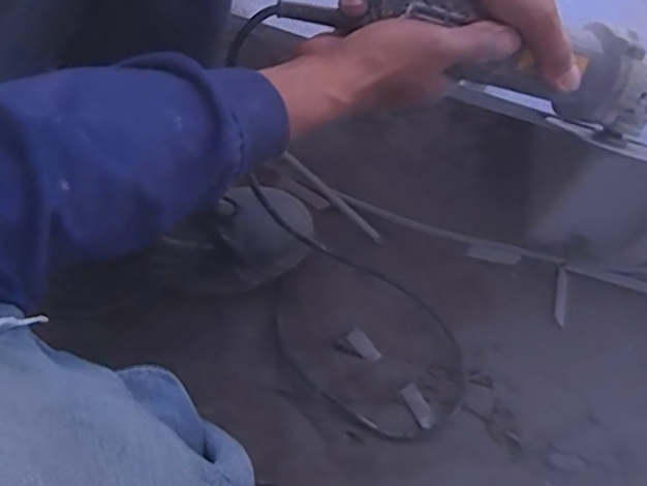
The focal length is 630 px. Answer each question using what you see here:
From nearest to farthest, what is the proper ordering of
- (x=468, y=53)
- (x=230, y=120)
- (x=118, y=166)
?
(x=118, y=166)
(x=230, y=120)
(x=468, y=53)

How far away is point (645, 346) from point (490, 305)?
0.174 m

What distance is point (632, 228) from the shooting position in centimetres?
70.6

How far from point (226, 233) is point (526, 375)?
1.125 ft

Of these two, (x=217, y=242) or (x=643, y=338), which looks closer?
(x=217, y=242)

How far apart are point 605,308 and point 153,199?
0.553 meters

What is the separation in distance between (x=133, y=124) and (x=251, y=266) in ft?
1.108

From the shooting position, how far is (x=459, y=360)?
2.124 feet

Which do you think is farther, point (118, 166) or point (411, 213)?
point (411, 213)

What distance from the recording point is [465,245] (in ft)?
2.382

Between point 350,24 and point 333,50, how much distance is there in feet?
0.146

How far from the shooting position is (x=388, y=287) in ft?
2.164

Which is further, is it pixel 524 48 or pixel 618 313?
pixel 618 313

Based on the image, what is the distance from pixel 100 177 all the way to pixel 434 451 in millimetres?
454

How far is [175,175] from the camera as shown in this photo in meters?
0.330

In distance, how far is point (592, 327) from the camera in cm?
68.8

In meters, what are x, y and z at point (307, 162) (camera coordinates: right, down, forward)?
(-0.019, -0.096, 0.760)

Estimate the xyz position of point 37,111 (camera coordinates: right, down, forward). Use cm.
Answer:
(-13.0, -6.0, 28.8)

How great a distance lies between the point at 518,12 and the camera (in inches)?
16.90

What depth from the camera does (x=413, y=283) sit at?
668 mm

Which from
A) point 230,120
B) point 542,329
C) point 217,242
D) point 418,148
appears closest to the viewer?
point 230,120

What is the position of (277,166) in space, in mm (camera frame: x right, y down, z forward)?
(-54, -89, 742)

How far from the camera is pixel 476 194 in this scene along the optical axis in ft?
2.506
